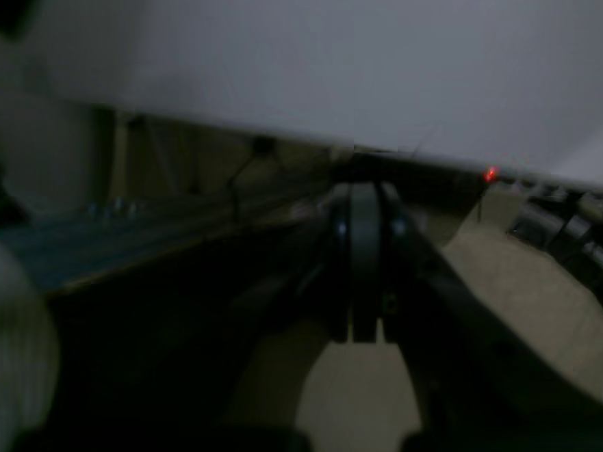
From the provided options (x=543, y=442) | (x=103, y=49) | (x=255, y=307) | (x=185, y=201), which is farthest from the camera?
(x=185, y=201)

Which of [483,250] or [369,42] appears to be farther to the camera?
[483,250]

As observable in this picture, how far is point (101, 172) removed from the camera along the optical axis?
770mm

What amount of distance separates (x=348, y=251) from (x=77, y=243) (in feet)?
1.364

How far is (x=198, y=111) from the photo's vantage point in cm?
25.3

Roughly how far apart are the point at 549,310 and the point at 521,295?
7.0cm

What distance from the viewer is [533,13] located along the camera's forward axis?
0.410ft

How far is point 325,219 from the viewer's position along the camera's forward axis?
103 millimetres

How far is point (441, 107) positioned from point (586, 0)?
62 mm

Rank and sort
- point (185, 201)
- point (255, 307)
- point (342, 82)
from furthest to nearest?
point (185, 201) → point (342, 82) → point (255, 307)

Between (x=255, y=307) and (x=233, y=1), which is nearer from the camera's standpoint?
(x=255, y=307)

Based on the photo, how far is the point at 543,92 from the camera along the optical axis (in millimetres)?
128

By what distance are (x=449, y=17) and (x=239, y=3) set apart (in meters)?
0.122

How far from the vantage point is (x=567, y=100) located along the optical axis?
0.124 meters

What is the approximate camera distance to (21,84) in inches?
15.83

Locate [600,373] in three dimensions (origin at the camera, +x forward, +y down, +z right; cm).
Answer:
(74.6, 33.8, 68.0)

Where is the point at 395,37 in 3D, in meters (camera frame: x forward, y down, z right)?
(0.161, -0.084, 0.042)

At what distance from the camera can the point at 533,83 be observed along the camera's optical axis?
0.425 feet

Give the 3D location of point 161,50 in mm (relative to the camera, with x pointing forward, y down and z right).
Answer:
(262, -115, -90)

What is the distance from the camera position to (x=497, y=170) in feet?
0.476

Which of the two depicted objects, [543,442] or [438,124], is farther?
[438,124]

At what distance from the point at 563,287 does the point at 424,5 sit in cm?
85.8

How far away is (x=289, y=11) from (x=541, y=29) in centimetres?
12.2
